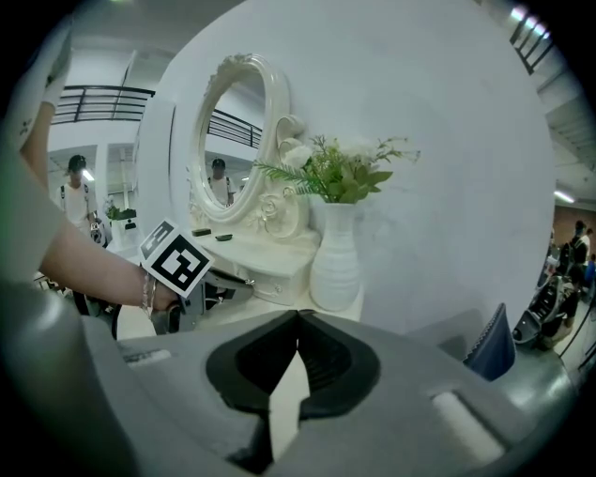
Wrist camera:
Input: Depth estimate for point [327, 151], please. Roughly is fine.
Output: 0.22 m
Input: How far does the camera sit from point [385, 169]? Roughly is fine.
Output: 0.25 m
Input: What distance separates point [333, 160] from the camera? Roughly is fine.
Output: 0.21 m
